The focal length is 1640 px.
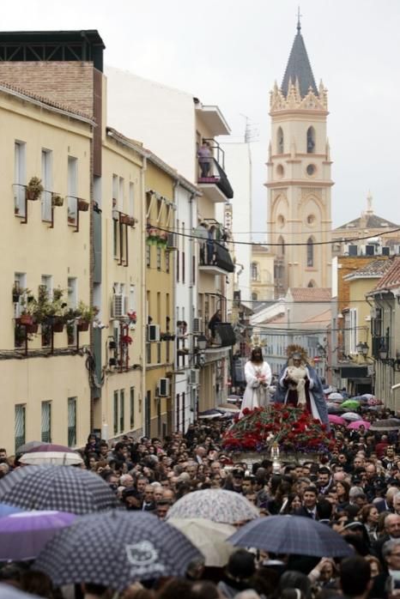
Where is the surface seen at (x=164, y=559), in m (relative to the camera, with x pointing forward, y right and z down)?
(9.20, -0.20, 1.46)

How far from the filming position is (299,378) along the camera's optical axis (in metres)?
26.1

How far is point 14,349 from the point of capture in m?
29.5

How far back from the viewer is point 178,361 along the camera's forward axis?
2015 inches

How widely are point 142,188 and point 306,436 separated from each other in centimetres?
1929

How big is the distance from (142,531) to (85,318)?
2336 cm

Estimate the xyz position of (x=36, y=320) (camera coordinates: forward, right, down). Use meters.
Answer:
(29.62, -2.95, 0.38)

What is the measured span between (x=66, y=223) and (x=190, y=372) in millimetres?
21658

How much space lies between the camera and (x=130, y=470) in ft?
73.8

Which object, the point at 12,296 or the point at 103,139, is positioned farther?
the point at 103,139

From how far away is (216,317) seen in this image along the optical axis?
6125 centimetres

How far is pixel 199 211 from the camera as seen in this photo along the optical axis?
60.7 m

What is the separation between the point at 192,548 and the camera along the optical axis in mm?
9719

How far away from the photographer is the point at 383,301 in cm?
6650

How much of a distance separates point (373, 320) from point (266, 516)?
192 ft

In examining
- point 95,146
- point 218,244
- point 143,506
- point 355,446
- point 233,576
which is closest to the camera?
point 233,576

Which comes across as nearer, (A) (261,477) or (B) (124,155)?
(A) (261,477)

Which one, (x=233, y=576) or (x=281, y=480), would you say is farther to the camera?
(x=281, y=480)

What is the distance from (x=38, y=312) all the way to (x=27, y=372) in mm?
1193

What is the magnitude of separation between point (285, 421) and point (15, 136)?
8162 mm

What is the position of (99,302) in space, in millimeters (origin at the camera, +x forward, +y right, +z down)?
(37468, -2304, 69)

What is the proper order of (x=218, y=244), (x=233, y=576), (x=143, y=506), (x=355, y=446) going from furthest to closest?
(x=218, y=244) → (x=355, y=446) → (x=143, y=506) → (x=233, y=576)

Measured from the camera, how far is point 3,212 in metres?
28.8
